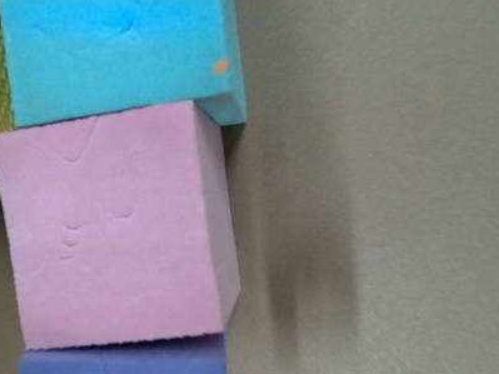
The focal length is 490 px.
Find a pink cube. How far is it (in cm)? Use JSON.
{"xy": [118, 204], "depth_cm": 13.0}
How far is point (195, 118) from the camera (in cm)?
12.9
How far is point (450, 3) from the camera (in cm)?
17.0
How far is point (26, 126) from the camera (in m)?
0.135
